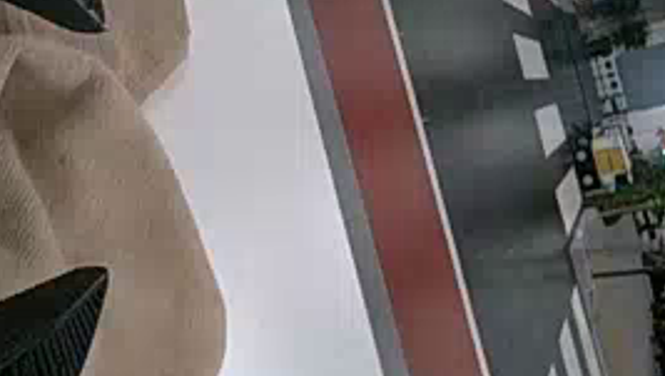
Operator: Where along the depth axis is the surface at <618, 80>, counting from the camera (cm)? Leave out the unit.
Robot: 1371
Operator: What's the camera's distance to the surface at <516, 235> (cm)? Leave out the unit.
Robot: 443
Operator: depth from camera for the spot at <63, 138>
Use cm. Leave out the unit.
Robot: 28
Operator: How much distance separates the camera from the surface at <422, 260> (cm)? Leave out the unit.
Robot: 280
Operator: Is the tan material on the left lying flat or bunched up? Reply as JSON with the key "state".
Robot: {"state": "bunched up"}
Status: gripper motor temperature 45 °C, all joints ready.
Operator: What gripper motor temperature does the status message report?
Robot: The gripper motor temperature is reported as 45 °C.
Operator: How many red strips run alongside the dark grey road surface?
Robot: One red strip
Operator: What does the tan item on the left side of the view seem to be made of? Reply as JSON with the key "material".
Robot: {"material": "fabric"}
